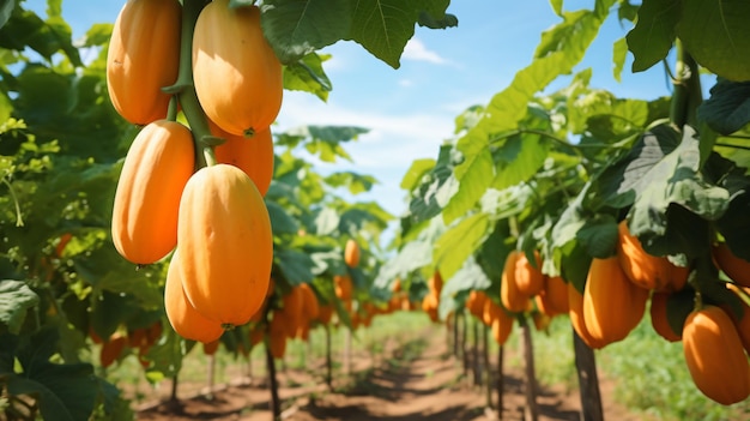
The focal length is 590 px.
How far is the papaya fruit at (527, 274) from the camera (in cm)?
238.9
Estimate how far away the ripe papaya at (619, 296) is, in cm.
150.2
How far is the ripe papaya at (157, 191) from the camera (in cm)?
67.2
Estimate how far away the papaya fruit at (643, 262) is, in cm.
142.4
